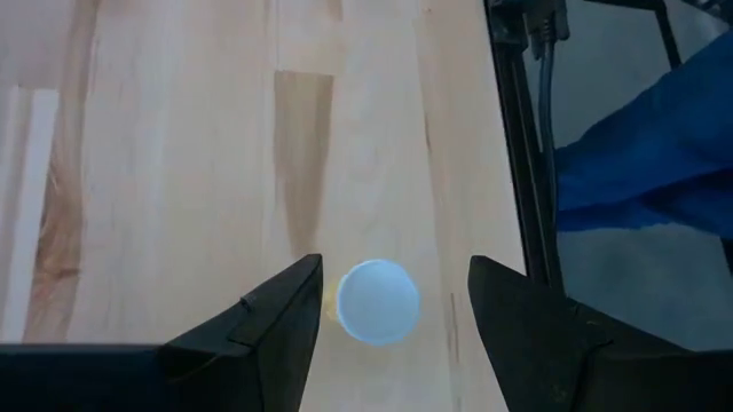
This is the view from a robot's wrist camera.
<question>How far is the small yellow bottle located at 372,302 displaced sideways from the gripper fingers?</question>
<answer>Probably 0.4 inches left.</answer>
<question>How much should the hand move up or down, in its own frame, to line up with the small yellow bottle located at 372,302?</question>
<answer>Estimate: 0.4 inches down.</answer>
